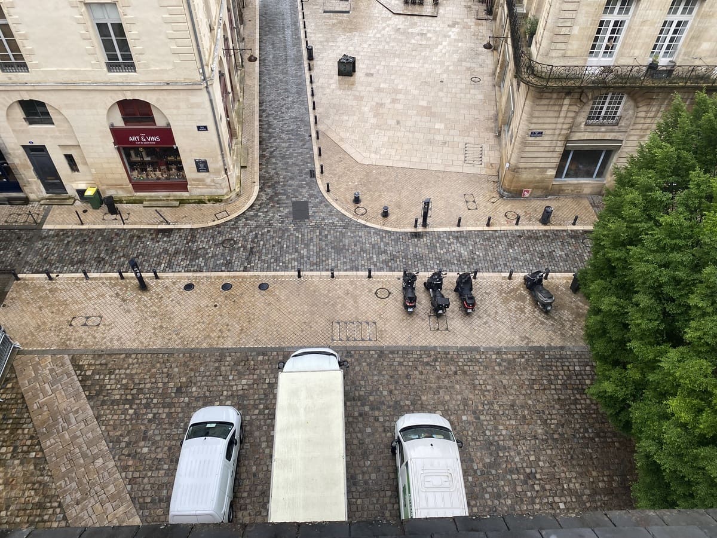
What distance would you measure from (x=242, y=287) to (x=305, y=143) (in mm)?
13730

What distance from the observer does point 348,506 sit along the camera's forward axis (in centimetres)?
1764

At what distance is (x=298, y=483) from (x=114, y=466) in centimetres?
808

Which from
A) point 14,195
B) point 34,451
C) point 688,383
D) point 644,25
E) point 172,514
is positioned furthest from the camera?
point 14,195

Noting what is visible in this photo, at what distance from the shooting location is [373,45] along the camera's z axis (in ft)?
148

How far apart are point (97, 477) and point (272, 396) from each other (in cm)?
699

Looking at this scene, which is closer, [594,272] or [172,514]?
[172,514]

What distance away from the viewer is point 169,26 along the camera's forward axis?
2298 centimetres

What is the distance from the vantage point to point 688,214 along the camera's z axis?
15.2m

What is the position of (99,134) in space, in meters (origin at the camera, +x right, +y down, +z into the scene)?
(-14.09, -7.33, 26.42)

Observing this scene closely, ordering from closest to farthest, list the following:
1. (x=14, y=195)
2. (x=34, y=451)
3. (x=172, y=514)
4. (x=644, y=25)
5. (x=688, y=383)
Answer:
(x=688, y=383) → (x=172, y=514) → (x=34, y=451) → (x=644, y=25) → (x=14, y=195)

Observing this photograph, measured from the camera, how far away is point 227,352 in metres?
22.2

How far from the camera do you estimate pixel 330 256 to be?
26.5m

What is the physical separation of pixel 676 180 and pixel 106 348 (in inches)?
954

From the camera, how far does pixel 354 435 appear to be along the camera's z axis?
64.0 ft

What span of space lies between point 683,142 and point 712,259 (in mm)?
5704

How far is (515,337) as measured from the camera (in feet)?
75.7

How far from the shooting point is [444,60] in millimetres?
43031

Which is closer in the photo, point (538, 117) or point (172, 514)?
point (172, 514)

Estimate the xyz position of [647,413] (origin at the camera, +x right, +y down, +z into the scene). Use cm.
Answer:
(889, 443, 1491)

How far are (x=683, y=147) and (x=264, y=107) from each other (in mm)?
28873

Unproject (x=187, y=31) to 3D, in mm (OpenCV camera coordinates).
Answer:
(-8168, -11343, 23250)

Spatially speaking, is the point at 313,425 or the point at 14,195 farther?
the point at 14,195
